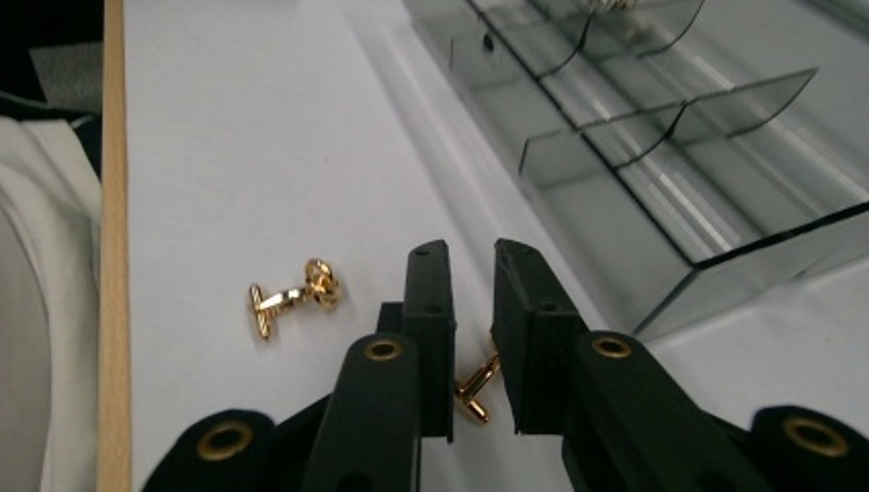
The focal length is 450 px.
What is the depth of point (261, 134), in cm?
17.0
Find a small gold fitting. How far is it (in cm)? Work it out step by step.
Location: (320, 290)
Edges: (255, 314), (334, 277)
Size in the image = √((334 − 255)² + (314 − 277)²) = 87 px
Actual size ≈ 2.4 cm
Depth = focal length × actual size ÷ size in the image = 450 × 2.4 ÷ 87 = 12.4 cm
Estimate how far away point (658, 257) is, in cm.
9.5
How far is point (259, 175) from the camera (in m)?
0.16
